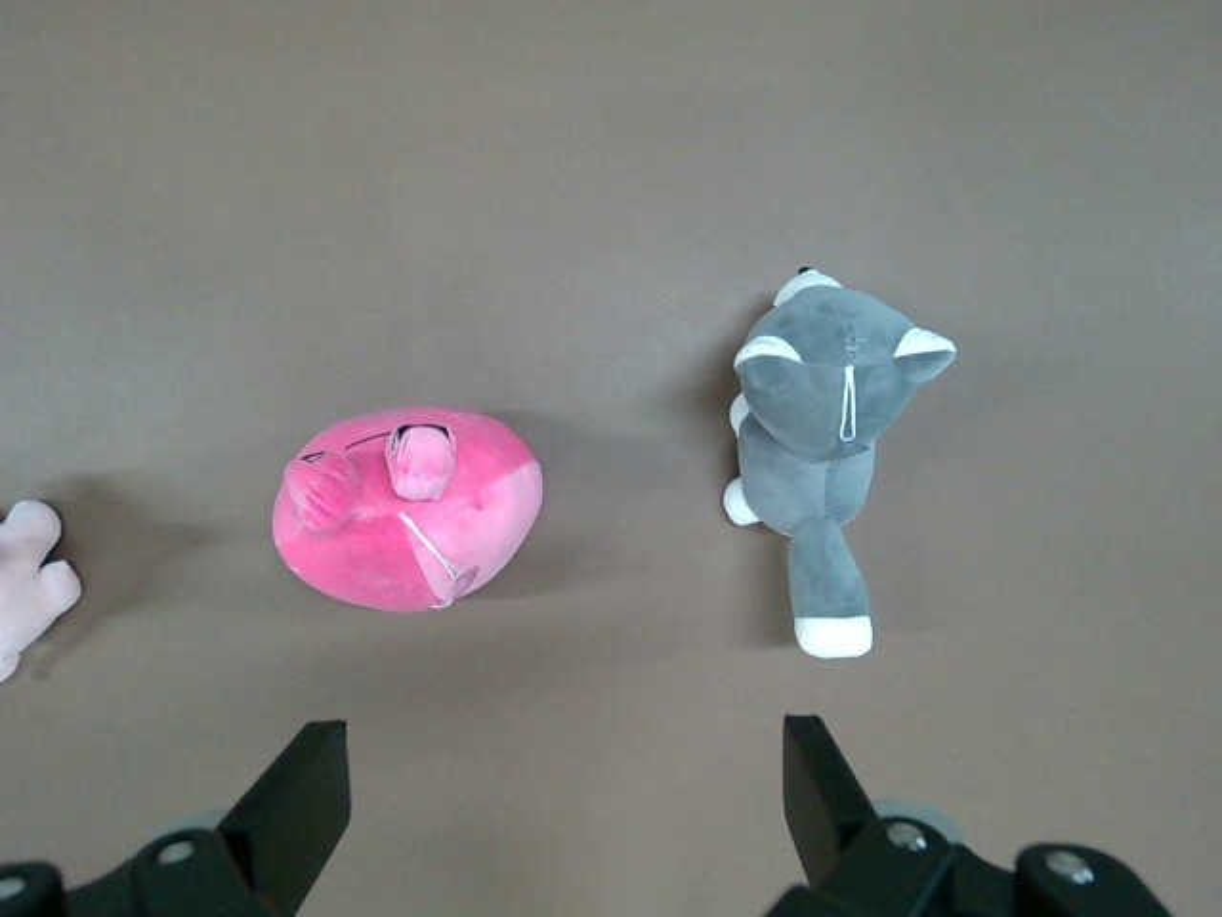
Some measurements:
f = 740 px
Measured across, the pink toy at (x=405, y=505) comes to 17.9 centimeters.
